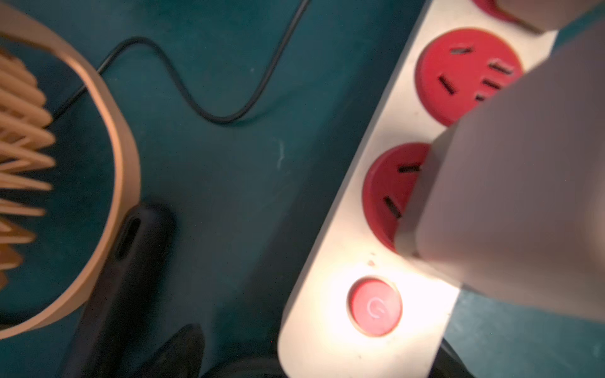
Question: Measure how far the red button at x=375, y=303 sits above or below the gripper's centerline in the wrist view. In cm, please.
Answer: 3.1 up

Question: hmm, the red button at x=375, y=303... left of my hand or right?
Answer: right

